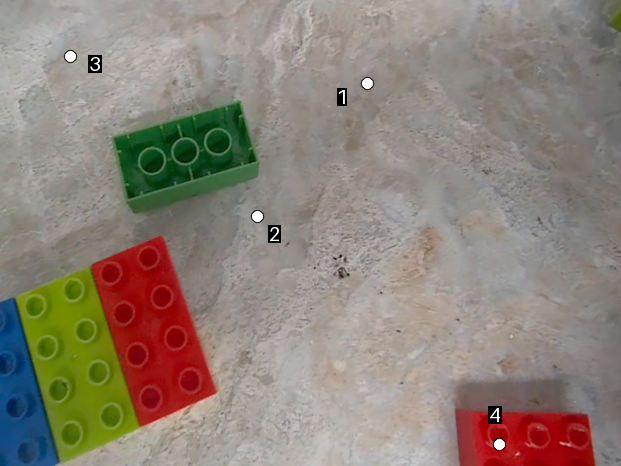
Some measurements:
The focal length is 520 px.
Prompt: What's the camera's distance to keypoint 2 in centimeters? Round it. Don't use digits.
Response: twenty-five centimetres

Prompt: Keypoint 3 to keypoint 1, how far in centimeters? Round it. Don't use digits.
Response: sixteen centimetres

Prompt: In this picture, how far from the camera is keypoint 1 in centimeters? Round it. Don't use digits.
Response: twenty-seven centimetres

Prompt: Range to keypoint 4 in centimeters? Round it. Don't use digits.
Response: twenty-two centimetres

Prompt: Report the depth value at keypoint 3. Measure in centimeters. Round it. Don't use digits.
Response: twenty-five centimetres

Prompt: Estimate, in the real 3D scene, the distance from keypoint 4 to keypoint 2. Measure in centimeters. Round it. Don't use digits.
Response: thirteen centimetres

